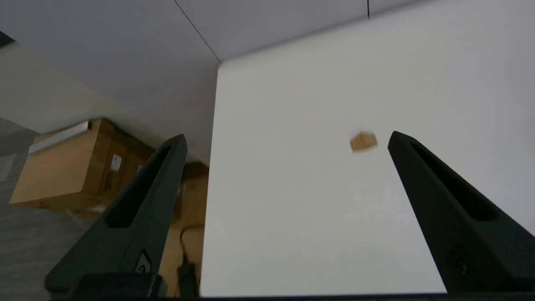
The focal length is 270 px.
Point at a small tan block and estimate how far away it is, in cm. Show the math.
Pixel: (363, 141)
Edges: (350, 145), (375, 136)
Span in pixels = √((375 − 350)² + (145 − 136)²) = 27 px
Real span ≈ 4.8 cm
Depth = focal length × real span / span in pixels = 270 × 4.8 / 27 = 48.0 cm
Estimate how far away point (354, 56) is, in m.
0.599
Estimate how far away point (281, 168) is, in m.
0.555
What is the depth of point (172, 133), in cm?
111.5
